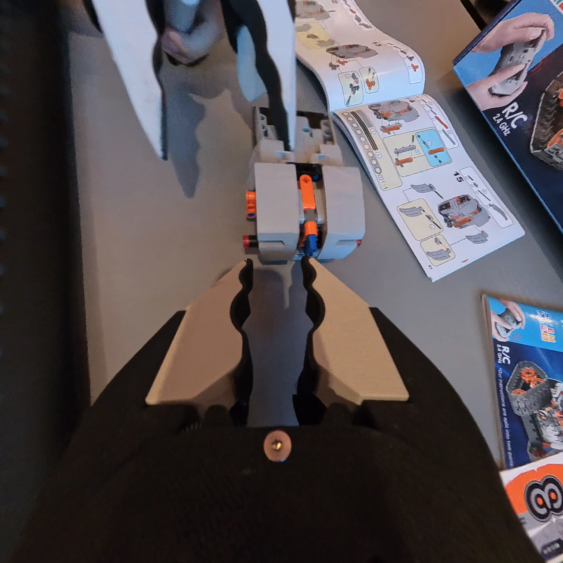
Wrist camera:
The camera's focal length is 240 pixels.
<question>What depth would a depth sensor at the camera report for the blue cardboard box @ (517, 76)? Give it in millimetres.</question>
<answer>215 mm</answer>
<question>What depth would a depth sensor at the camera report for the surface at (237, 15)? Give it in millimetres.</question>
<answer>142 mm</answer>
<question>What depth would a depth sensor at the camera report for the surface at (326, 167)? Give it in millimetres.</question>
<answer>143 mm</answer>
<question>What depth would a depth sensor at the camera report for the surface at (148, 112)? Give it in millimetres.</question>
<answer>115 mm</answer>
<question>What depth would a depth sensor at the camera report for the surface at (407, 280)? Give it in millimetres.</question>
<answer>192 mm</answer>
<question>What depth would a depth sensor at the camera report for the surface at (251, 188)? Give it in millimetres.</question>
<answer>153 mm</answer>
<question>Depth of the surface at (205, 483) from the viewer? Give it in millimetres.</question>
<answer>45 mm</answer>
